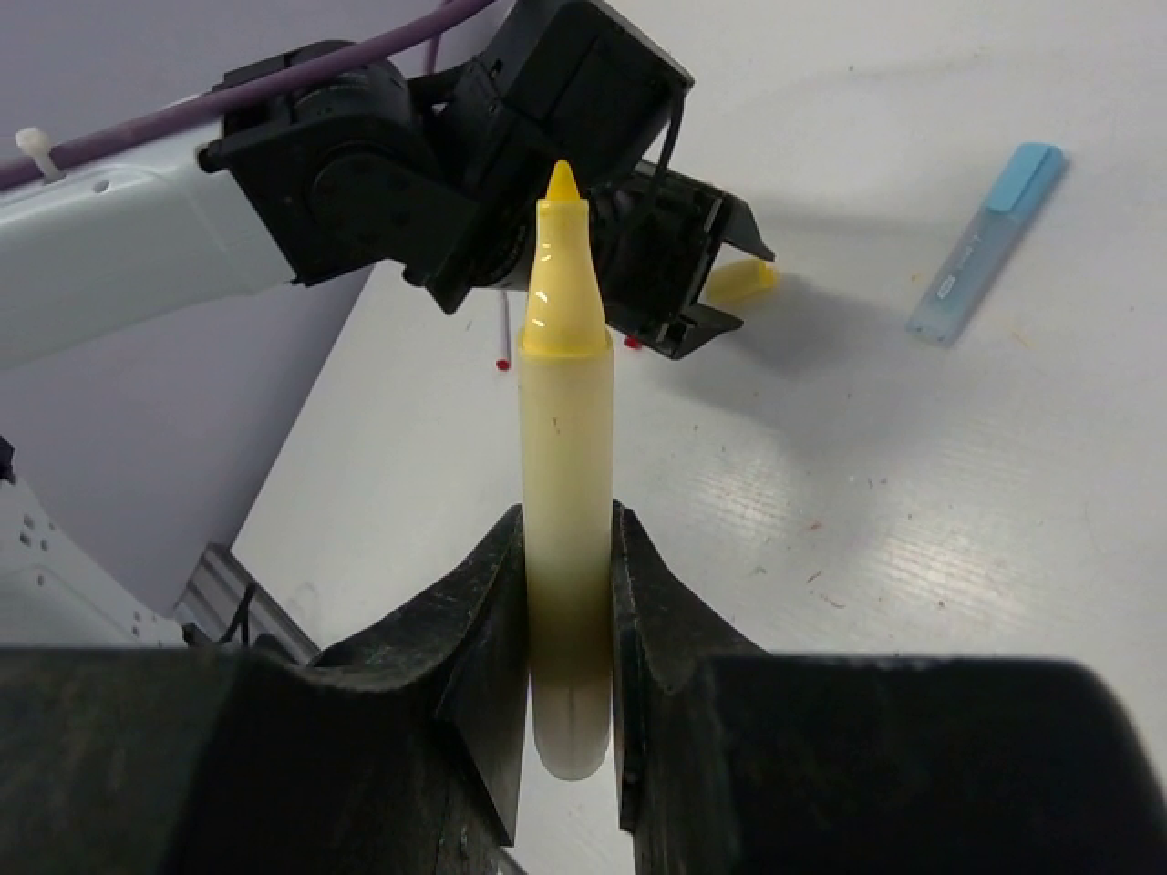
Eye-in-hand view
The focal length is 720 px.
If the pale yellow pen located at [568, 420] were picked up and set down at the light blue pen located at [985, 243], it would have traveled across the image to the right.
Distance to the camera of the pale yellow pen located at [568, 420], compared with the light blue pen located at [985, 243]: closer.
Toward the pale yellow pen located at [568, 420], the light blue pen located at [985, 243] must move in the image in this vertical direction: down.
